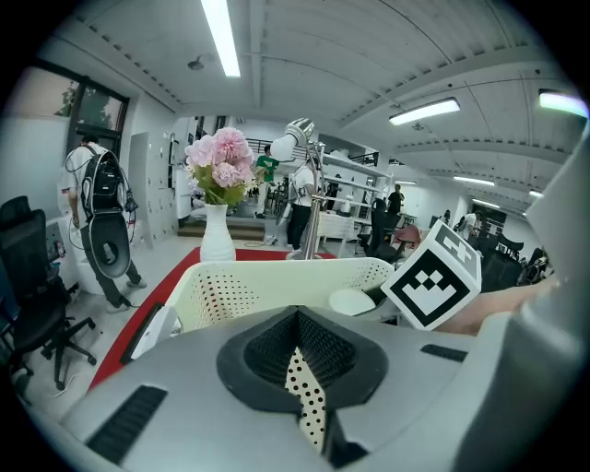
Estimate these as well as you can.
**Identify whichever of the surface at [373, 264] and the surface at [210, 123] lies farther from the camera. Answer in JSON.**
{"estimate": "surface at [210, 123]"}

**I need to know which of the surface at [305, 131] and the surface at [400, 301] is farther from the camera. Answer in JSON.**
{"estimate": "surface at [305, 131]"}

**I'm checking: the surface at [347, 203] further than 4000 millimeters from the camera? Answer in JSON.**
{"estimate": false}

**Measure the straight-line distance from the surface at [373, 264] to the surface at [210, 123]. I need it in mm. Answer in JSON.**
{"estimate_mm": 5928}

